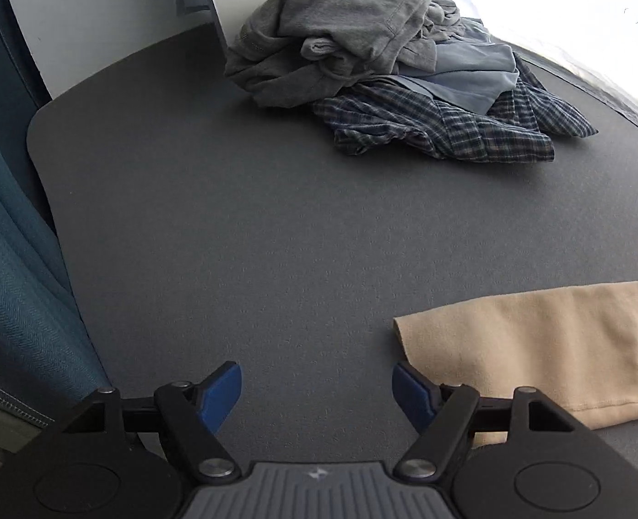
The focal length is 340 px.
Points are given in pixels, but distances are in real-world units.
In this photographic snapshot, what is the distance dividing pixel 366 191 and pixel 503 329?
6.04 inches

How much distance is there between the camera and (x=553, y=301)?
0.171 m

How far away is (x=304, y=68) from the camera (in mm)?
294

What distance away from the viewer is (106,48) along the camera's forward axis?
33.8cm

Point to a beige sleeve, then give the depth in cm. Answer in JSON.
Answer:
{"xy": [546, 347], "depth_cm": 16.1}

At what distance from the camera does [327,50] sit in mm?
271

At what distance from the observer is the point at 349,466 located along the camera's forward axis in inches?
2.29

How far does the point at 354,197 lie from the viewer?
0.268 meters

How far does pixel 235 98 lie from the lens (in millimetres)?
399

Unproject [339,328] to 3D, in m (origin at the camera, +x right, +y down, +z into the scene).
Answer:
(0.012, 0.041, 0.200)

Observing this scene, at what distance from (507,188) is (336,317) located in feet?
0.643

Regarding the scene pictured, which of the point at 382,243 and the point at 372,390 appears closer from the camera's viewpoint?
the point at 372,390

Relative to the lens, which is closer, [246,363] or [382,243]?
[246,363]

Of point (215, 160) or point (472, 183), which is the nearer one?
point (472, 183)

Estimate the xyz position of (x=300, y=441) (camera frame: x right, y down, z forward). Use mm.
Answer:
(-10, 95, 161)

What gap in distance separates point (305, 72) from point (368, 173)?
4.80 inches

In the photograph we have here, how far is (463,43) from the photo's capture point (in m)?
0.325

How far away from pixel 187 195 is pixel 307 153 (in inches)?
4.59
